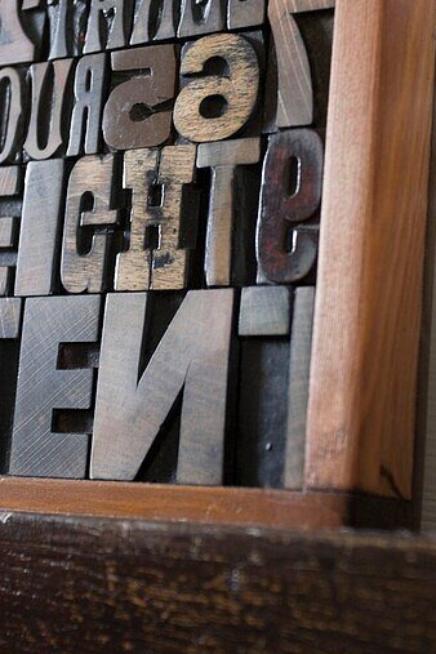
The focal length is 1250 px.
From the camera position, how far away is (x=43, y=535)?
32cm

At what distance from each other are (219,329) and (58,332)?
0.21 feet

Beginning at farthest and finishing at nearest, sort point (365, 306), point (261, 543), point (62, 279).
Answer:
point (62, 279) > point (365, 306) > point (261, 543)

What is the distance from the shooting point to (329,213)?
1.21ft

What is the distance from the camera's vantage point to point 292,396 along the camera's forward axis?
37 centimetres

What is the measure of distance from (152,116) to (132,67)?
0.9 inches

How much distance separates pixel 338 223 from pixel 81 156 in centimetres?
11

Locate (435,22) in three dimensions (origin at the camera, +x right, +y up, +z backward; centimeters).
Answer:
(7, 10, -40)

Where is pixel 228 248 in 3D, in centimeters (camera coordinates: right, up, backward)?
(0, 2, -39)

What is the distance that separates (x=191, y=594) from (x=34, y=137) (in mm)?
217

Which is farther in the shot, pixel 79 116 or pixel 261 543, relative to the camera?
pixel 79 116

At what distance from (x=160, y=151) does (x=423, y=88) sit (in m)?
0.09

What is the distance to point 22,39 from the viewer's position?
468 mm

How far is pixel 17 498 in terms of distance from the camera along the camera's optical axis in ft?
1.34

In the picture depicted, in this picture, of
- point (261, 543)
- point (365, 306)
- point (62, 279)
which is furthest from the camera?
point (62, 279)

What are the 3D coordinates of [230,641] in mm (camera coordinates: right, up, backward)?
(3, -69, -280)

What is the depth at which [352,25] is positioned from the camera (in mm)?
380

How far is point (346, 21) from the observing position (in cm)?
38

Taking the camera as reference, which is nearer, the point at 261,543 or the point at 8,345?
the point at 261,543

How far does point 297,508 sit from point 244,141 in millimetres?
119

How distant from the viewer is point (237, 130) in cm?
40

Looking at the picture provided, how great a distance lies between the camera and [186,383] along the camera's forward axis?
39 cm

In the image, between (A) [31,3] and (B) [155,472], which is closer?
(B) [155,472]
